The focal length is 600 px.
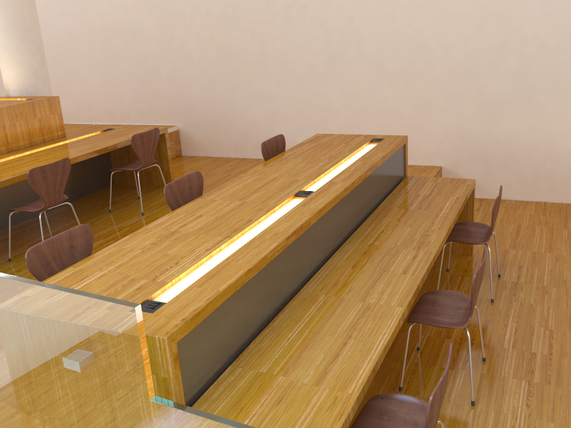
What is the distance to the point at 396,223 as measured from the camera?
145 inches

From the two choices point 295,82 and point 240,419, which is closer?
point 240,419

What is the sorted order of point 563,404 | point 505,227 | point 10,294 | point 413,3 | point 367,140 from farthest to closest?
point 413,3 → point 505,227 → point 367,140 → point 563,404 → point 10,294

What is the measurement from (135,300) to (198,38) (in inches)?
201

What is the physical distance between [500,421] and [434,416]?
1000 mm

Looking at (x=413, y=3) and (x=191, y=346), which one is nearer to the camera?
(x=191, y=346)

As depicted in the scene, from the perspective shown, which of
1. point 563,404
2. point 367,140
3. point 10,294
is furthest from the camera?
point 367,140

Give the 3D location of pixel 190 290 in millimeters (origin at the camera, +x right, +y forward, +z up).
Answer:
(-353, 2238, -285)

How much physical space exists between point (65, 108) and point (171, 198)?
5.21 meters

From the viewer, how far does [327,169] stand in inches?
150

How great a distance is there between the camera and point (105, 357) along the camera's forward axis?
191 cm

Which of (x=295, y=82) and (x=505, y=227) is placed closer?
(x=505, y=227)

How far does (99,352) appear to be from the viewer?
1917mm

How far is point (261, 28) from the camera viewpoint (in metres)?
6.37

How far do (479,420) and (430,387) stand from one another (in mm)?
323

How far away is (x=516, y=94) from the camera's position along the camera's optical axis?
18.1 feet

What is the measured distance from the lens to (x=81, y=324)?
1.92 m

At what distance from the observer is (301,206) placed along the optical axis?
3.10 metres

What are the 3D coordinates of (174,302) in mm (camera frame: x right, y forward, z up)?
(-397, 2152, -317)

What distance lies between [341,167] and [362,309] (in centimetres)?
144

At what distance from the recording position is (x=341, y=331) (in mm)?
2489

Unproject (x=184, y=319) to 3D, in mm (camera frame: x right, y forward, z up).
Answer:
(-339, 2021, -357)

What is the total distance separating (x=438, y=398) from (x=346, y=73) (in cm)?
464
